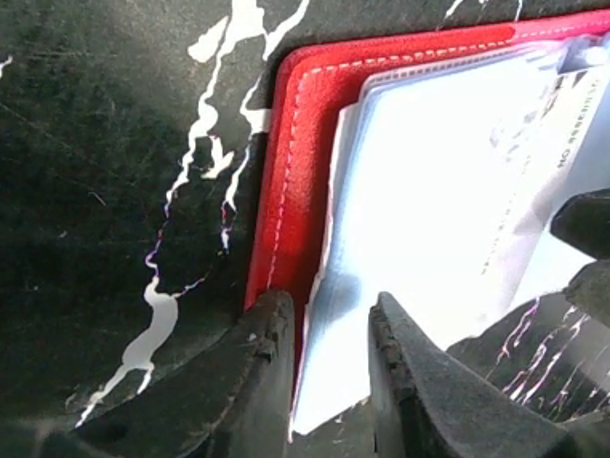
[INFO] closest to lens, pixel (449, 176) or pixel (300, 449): pixel (449, 176)
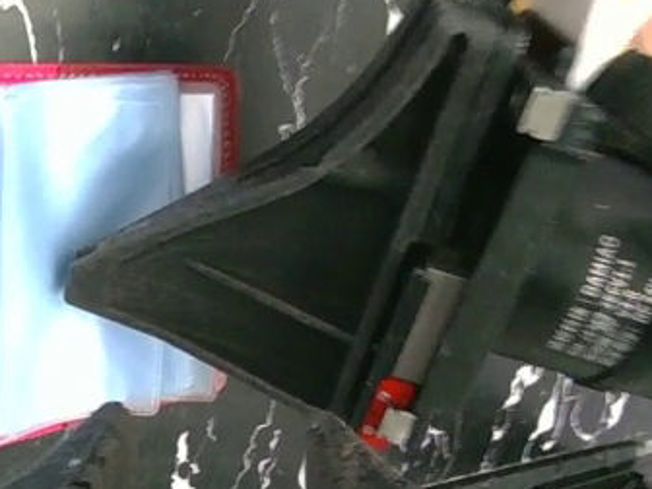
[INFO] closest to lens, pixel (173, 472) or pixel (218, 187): pixel (218, 187)
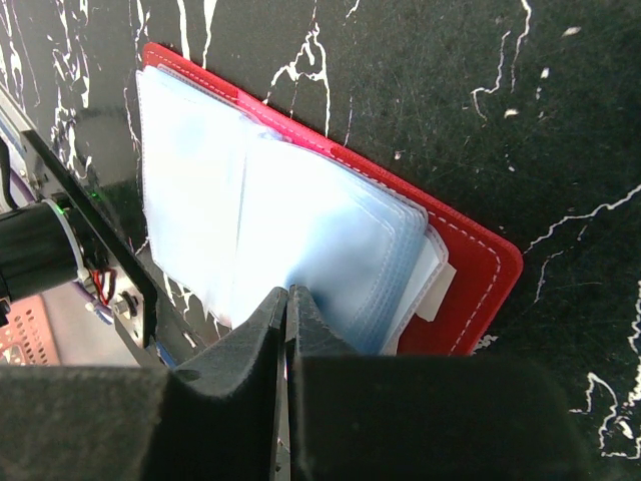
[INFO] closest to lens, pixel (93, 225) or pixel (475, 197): pixel (475, 197)
